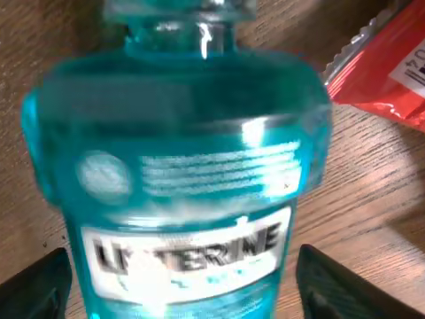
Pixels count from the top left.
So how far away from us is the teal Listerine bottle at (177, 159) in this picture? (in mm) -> Approx. 60 millimetres.
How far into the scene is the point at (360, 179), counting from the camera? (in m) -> Approx. 0.120 metres.
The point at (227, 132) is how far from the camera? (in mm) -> Approx. 60 millimetres.
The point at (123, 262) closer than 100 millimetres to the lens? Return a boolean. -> True
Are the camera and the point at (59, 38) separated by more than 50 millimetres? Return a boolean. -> True
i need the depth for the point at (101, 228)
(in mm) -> Approx. 70 millimetres.
